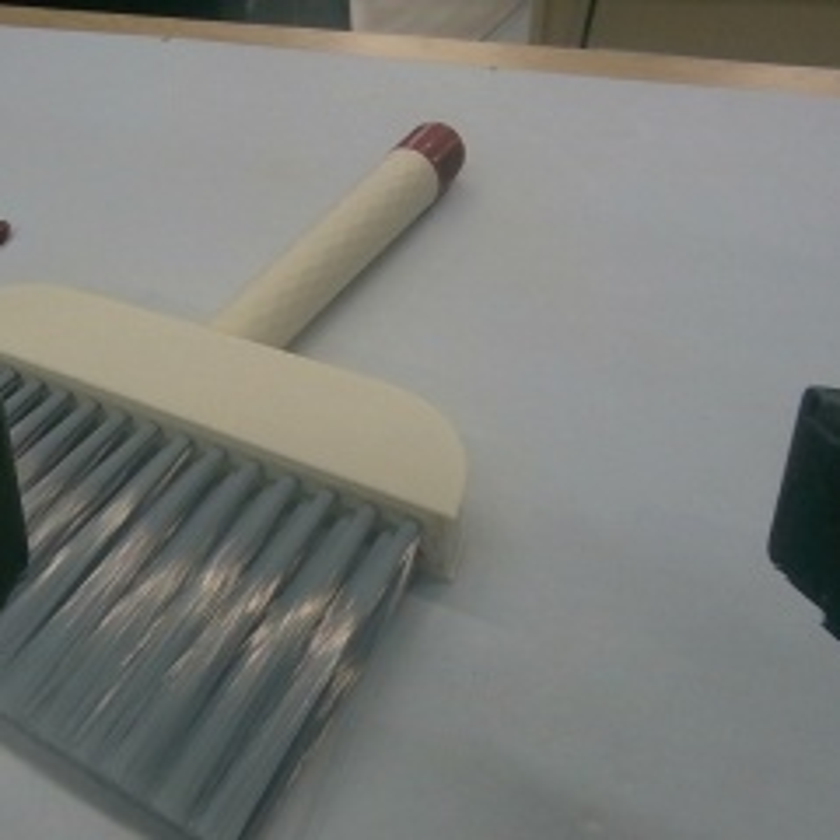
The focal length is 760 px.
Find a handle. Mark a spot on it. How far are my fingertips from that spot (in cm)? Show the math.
Where the fingertips would meet: pixel (402, 464), depth ~ 11.2 cm
Handle: pixel (278, 302), depth ~ 22.6 cm
Forward = object depth - fingertip depth = 22.6 - 11.2 = 11.4 cm
Right of the fingertips ~ -2.8 cm
Down from the fingertips ~ -4.1 cm
Straight-line distance = sqrt(forward**2 + right**2 + down**2) = sqrt(11.4**2 + (-2.8)**2 + (-4.1)**2) = 12.4 cm
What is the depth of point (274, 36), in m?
0.506
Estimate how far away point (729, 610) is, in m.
0.153
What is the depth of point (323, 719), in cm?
14.3
